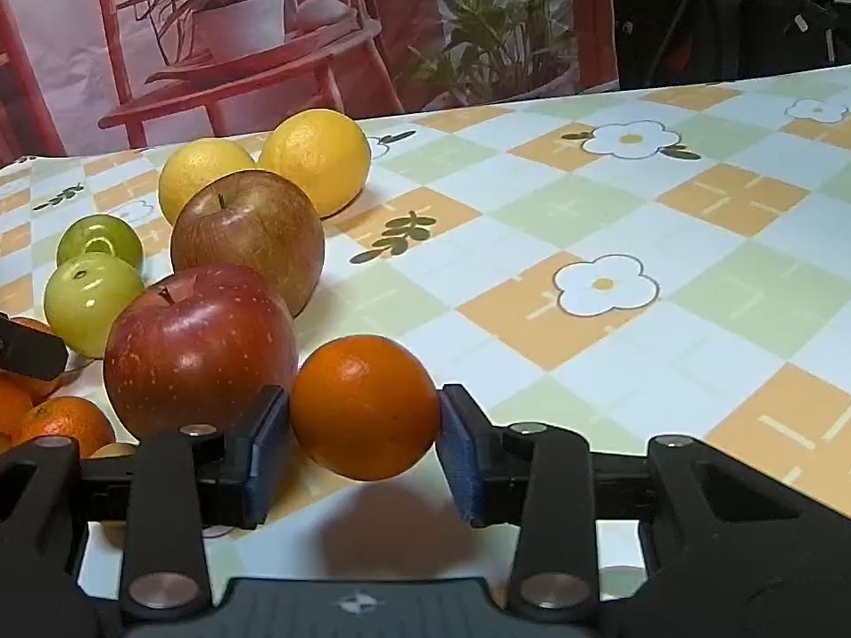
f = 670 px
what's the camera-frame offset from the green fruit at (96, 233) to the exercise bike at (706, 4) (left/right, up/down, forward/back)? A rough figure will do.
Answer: 792 mm right, 437 mm up and 776 mm forward
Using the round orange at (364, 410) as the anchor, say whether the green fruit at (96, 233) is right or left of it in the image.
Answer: left
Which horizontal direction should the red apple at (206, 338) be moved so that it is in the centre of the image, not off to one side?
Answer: right
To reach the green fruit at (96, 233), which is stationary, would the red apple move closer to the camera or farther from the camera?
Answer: farther
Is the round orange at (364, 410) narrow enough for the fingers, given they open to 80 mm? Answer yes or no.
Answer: yes
